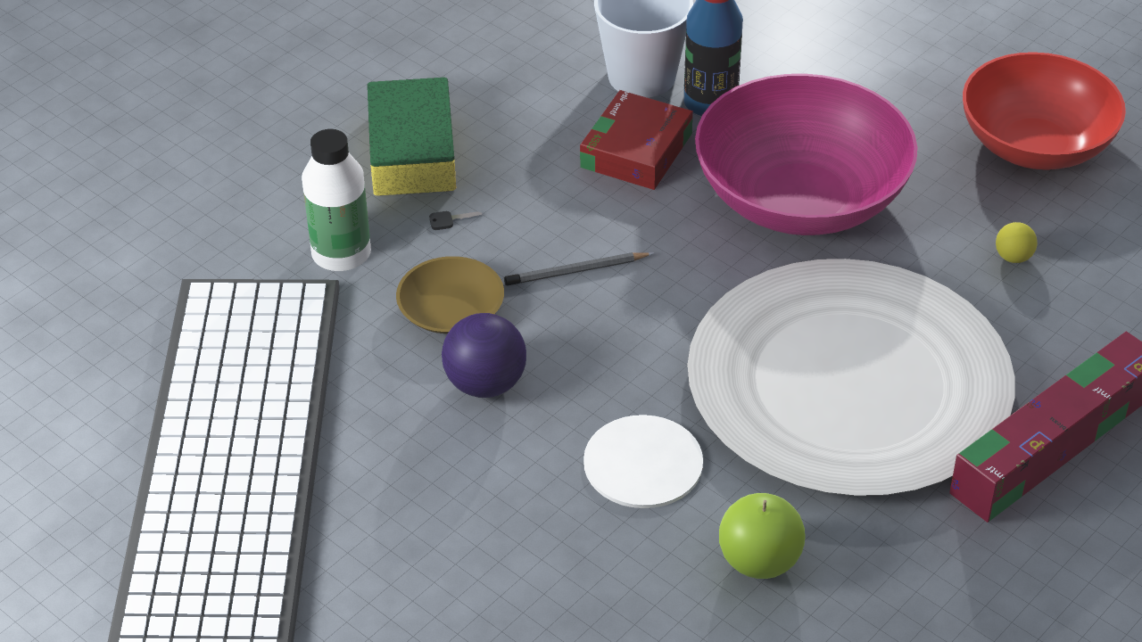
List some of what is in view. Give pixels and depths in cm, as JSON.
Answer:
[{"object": "box", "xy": [636, 139], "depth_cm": 188.3}, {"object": "bowl", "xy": [448, 292], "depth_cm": 178.3}]

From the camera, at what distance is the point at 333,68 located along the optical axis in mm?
2000

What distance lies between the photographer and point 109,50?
2022mm

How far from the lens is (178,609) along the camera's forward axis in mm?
1537

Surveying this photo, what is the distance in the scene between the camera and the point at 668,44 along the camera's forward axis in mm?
1918

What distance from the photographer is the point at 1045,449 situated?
1607 millimetres

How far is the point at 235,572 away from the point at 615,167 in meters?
0.529

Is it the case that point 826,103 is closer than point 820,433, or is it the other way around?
point 820,433

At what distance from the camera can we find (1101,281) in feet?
5.882

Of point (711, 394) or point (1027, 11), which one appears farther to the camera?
point (1027, 11)

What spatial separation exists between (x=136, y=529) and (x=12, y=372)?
0.710 feet

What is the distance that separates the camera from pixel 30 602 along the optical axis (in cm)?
156.4

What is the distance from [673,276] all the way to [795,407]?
178 mm

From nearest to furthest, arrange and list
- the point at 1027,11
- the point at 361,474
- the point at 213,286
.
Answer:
the point at 361,474 → the point at 213,286 → the point at 1027,11

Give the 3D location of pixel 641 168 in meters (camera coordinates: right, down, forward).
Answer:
(0.061, -0.133, 1.865)

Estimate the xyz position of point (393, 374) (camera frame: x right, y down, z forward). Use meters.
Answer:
(-0.142, 0.043, 1.722)

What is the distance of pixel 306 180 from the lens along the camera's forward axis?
1755mm

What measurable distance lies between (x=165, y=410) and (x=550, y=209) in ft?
1.273
